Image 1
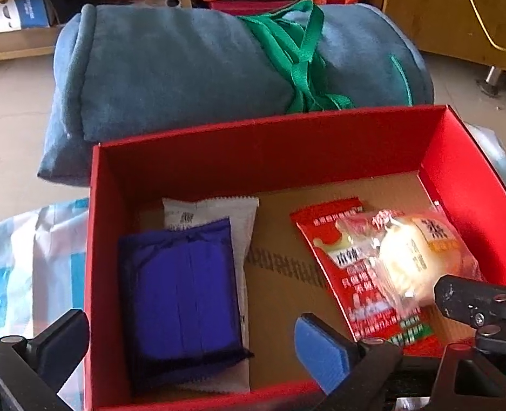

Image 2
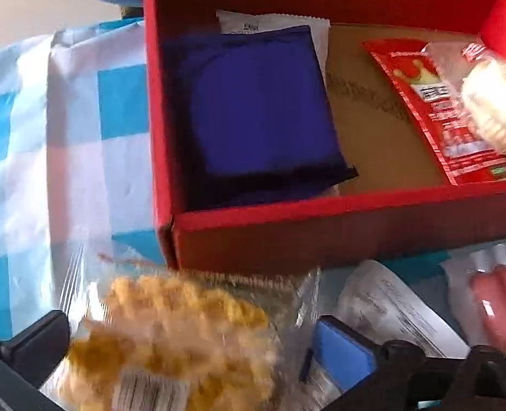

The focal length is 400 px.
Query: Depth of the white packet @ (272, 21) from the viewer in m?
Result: 0.22 m
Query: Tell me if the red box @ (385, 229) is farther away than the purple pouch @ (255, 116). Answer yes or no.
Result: no
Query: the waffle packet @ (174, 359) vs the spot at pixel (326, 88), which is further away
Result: the spot at pixel (326, 88)
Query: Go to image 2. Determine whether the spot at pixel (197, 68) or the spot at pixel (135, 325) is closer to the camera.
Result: the spot at pixel (135, 325)
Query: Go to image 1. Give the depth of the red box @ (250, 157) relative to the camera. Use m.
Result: 0.30 m
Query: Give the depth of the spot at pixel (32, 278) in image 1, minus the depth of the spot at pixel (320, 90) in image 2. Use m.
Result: 0.08 m
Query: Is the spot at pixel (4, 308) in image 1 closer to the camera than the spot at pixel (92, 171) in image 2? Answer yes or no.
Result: no
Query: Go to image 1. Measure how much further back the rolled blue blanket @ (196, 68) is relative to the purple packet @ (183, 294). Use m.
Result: 0.07 m
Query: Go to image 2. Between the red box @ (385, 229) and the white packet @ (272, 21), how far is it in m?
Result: 0.15 m
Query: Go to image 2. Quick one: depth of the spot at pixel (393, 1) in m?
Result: 0.25 m
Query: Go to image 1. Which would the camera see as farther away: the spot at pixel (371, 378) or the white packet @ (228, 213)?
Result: the white packet @ (228, 213)
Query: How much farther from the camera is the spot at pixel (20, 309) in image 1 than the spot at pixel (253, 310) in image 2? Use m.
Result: 0.11 m
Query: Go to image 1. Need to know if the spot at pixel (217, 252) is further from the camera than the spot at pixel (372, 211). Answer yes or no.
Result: no
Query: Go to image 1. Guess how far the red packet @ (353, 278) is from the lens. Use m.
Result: 0.27 m
